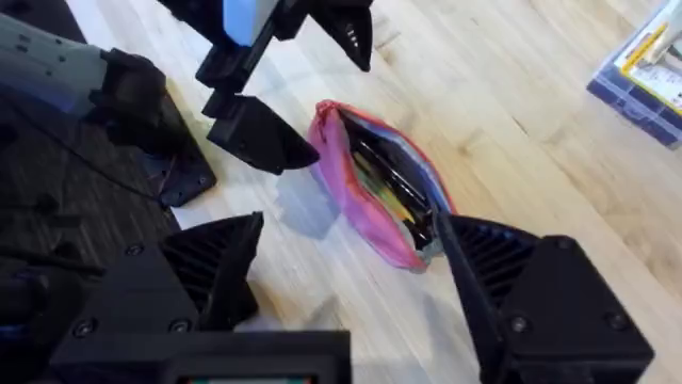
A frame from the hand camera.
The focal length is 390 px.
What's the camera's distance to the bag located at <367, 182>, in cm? 47.0cm.
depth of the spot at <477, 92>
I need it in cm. 53.8cm.
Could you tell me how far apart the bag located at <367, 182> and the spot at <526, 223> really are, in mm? 205mm.
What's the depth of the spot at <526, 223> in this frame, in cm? 48.2cm.
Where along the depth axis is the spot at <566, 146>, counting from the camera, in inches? 19.9in.
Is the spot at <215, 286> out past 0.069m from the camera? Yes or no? Yes.
